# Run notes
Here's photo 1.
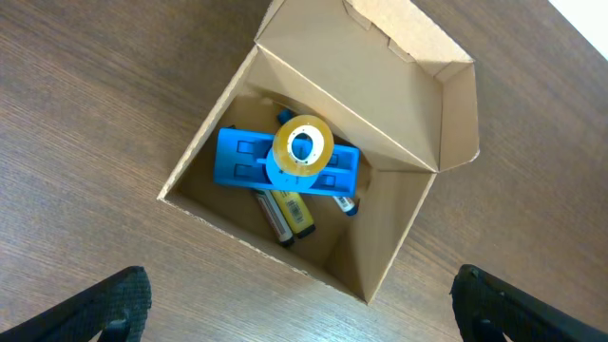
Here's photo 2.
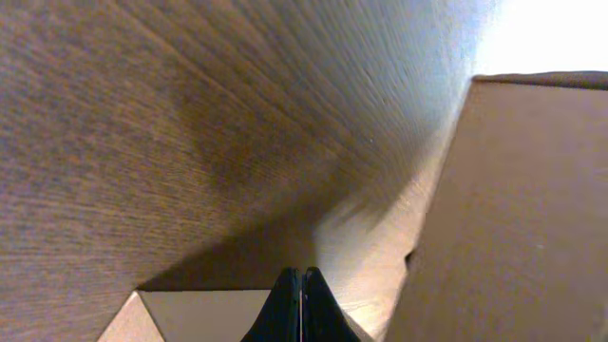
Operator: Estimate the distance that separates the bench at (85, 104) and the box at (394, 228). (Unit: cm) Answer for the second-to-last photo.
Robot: 30.7 cm
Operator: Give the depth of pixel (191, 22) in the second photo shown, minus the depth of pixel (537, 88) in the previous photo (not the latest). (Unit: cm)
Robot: -35.7 cm
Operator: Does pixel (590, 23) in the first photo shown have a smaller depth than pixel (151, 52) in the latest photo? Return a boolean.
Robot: False
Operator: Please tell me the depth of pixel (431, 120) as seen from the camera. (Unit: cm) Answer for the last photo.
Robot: 26.9 cm
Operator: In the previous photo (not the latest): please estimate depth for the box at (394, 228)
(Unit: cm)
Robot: 28.2 cm
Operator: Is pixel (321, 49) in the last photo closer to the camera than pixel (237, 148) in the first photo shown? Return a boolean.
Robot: True
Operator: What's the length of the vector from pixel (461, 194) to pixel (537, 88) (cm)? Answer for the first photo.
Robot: 20.3 cm
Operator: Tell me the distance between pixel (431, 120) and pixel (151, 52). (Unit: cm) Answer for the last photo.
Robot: 23.9 cm
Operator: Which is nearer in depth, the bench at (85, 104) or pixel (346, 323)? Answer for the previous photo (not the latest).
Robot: The bench at (85, 104)
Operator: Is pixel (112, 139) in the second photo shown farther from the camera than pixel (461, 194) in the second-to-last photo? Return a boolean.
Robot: False
